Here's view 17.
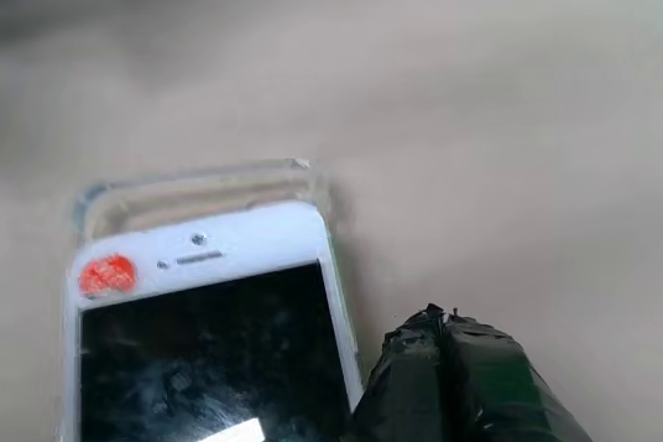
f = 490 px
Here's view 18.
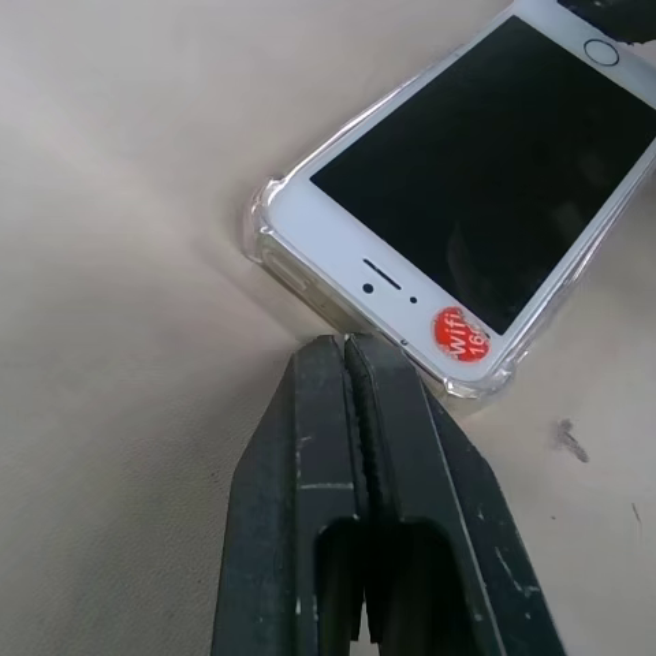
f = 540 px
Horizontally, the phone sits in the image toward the right.
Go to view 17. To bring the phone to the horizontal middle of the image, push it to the right.
